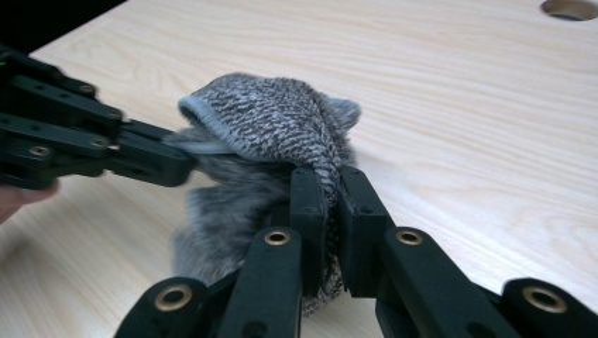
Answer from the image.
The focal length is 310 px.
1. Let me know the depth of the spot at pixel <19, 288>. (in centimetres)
About 19.6 cm
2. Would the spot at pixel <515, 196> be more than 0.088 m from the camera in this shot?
Yes
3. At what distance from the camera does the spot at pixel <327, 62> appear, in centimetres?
About 30.1 cm
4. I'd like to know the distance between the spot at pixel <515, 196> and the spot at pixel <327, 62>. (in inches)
About 7.7 in
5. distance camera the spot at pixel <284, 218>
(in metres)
About 0.089 m
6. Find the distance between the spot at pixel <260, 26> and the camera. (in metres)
About 0.364 m
